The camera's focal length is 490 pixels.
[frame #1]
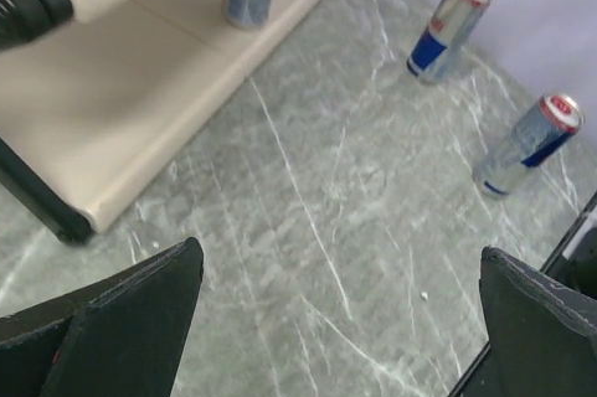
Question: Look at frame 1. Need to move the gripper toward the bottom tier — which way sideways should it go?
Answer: left

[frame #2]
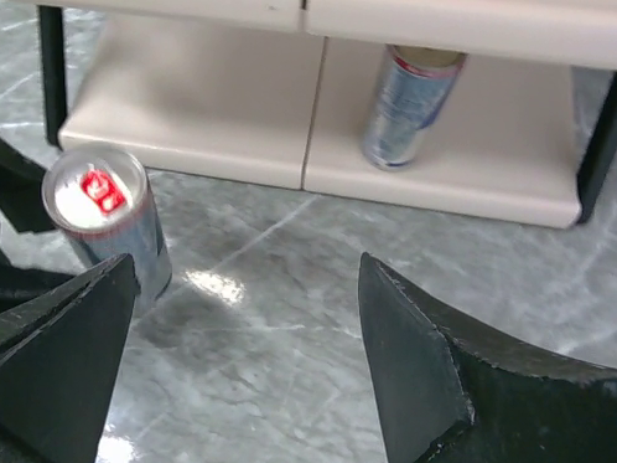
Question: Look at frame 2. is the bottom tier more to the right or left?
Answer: left

